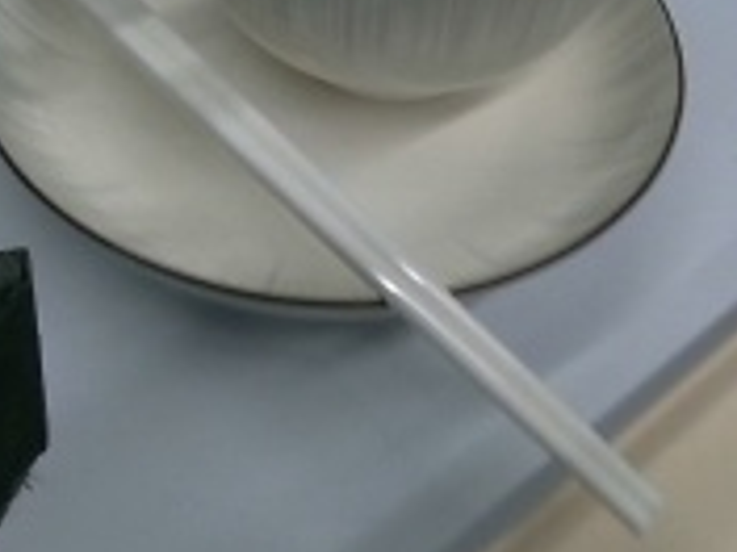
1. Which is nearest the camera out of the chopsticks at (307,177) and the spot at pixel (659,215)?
Closer: the chopsticks at (307,177)
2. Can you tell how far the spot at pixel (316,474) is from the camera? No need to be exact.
I'd say 20 centimeters.
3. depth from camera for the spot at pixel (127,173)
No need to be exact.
It's 23 centimeters away.
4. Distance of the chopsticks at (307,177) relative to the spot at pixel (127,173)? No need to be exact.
Roughly 6 centimeters in a straight line.
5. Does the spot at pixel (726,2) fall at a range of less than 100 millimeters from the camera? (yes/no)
No
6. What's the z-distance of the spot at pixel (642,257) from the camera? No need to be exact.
Roughly 24 centimeters.
